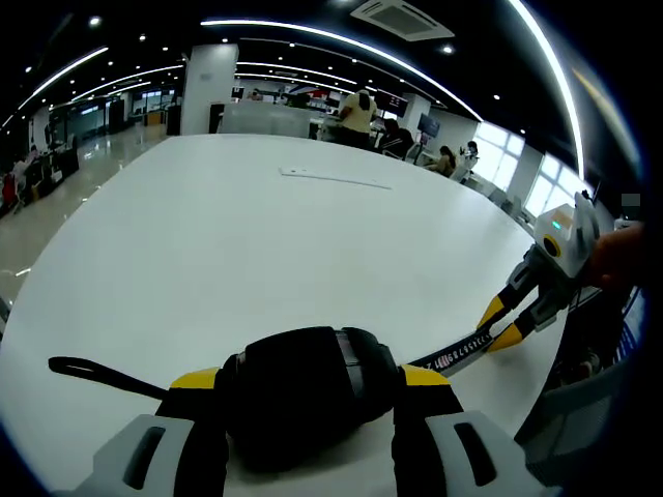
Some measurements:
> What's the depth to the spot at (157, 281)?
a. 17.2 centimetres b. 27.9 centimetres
a
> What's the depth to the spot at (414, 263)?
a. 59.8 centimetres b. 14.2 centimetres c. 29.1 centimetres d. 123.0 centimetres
c
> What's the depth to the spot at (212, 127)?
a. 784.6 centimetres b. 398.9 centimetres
b
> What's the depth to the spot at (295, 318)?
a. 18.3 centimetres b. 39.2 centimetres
a
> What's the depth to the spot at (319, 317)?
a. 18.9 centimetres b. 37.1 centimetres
a
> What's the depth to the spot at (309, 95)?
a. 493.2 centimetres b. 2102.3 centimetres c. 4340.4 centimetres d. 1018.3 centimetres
a
